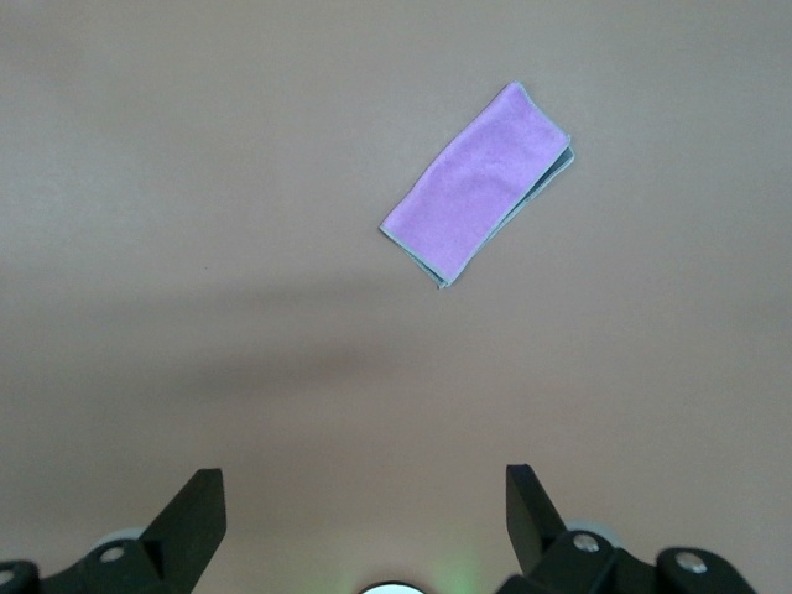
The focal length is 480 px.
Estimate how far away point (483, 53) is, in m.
0.574
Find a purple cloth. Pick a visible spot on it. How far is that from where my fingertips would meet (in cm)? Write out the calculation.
Where the fingertips would meet: at (367, 473), depth: about 16.4 cm
Purple cloth: at (504, 157), depth: about 59.4 cm
Forward = object depth - fingertip depth = 59.4 - 16.4 = 43.0 cm
Right of the fingertips: about 14.1 cm
Down from the fingertips: about -23.5 cm
Distance = sqrt(forward^2 + right^2 + down^2) = sqrt(43.0^2 + 14.1^2 + (-23.5)^2) = 51.0 cm
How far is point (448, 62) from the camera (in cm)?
57.4
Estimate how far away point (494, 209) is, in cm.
60.5
